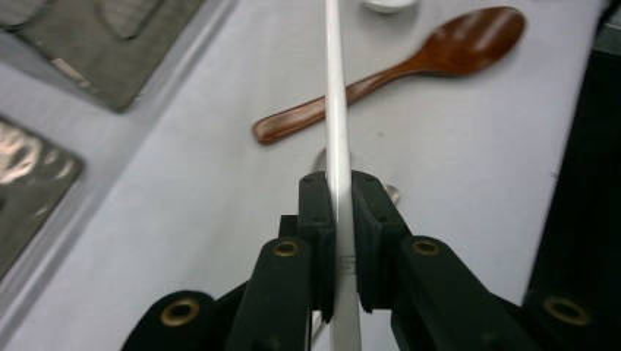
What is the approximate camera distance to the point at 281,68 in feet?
0.709

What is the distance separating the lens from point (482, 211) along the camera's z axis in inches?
6.99

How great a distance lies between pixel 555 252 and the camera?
182mm

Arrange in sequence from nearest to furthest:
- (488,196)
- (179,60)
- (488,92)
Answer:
(488,196), (488,92), (179,60)

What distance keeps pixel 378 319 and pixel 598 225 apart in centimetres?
15.5

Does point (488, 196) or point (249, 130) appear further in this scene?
point (249, 130)

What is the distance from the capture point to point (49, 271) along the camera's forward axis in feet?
0.592

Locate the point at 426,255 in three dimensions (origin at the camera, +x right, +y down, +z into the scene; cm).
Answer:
(2.5, 1.7, 6.7)

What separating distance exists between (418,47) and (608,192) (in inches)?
6.21

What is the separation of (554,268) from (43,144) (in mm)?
291

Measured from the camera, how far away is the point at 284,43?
0.730 ft

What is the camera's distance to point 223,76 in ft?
0.710

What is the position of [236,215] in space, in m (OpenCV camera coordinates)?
(-0.043, 0.023, 0.185)

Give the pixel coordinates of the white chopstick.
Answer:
(336, 138)

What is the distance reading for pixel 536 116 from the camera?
0.636 ft

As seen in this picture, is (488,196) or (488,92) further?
(488,92)

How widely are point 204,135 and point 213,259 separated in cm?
7.8

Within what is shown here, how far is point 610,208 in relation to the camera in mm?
202
